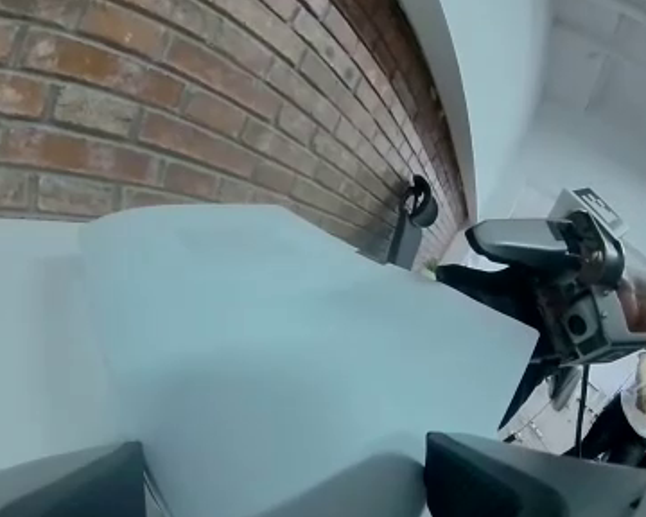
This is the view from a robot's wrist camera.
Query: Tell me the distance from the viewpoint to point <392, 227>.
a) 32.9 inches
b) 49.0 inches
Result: b
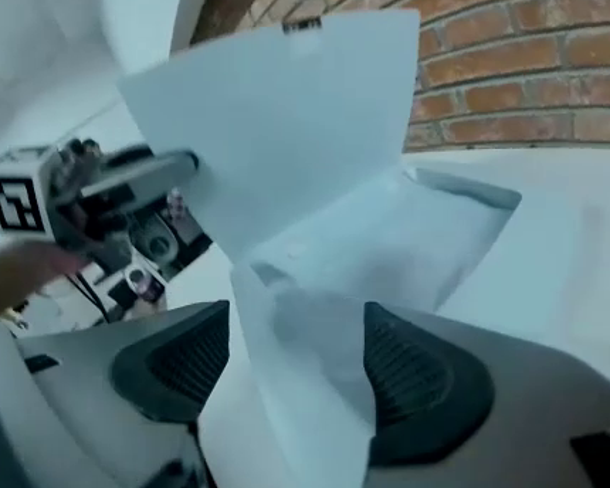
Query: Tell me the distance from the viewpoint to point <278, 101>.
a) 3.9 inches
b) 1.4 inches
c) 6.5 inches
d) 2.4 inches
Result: c
